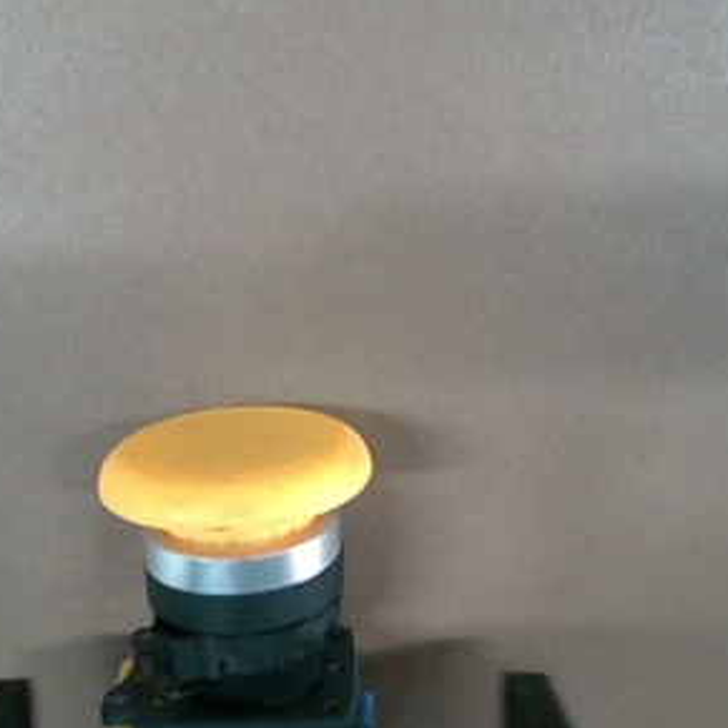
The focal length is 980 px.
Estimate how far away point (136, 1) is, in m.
0.148
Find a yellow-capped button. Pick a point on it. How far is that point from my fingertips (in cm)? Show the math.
Where the fingertips would meet: at (270, 712), depth ≈ 16.4 cm
Yellow-capped button: at (232, 478), depth ≈ 13.6 cm
Ahead = object depth - fingertip depth = 13.6 - 16.4 = -2.8 cm
Right of the fingertips ≈ -0.4 cm
Down from the fingertips ≈ -4.4 cm
Straight-line distance = sqrt(ahead^2 + right^2 + down^2) = sqrt((-2.8)^2 + (-0.4)^2 + (-4.4)^2) = 5.2 cm
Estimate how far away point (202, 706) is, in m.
0.139
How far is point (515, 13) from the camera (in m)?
0.147
